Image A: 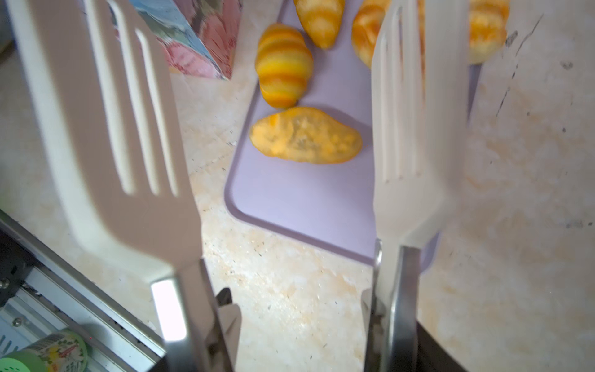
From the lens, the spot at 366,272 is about 260 mm away.
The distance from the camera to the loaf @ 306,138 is 232 mm.
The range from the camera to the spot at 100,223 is 43 mm.
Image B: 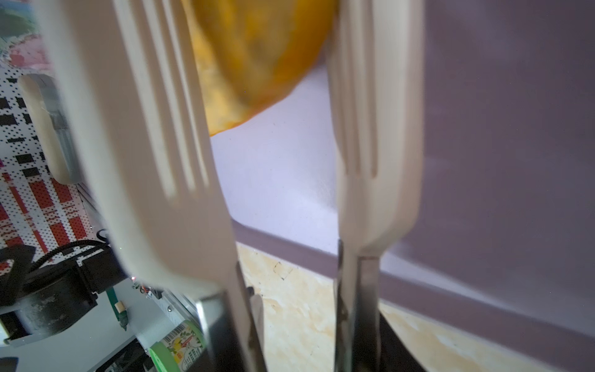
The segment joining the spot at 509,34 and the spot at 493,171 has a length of 41 mm.
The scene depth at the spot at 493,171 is 75 mm.
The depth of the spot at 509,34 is 63 mm.
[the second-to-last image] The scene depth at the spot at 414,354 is 61 mm.
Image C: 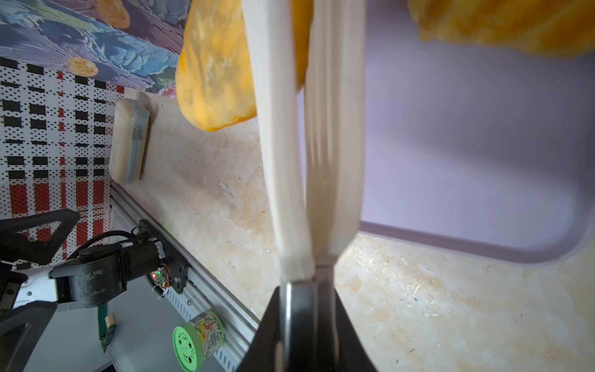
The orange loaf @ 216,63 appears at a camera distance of 94 mm.
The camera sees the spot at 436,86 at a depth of 174 mm.
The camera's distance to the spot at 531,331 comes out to 158 mm.
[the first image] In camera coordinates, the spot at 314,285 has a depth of 262 mm.
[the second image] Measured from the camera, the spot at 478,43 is 67 mm away.
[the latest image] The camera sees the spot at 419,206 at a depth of 188 mm.
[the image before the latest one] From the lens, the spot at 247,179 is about 152 mm away.
